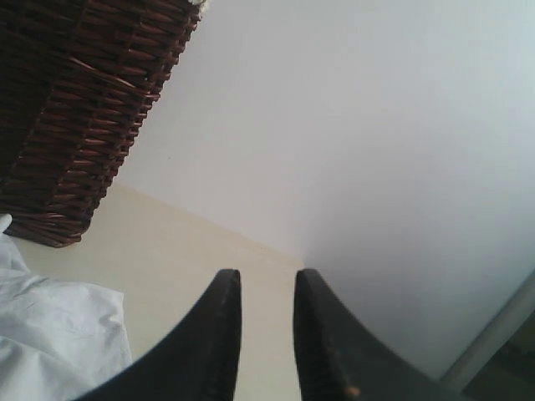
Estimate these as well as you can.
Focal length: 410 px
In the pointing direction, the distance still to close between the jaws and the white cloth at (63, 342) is 18.8 cm.
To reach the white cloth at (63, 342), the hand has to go left.
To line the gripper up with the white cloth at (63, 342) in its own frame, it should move 17.2 cm to the left and 17.7 cm down.
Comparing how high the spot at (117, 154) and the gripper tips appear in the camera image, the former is higher.
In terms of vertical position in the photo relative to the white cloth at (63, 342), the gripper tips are further up.
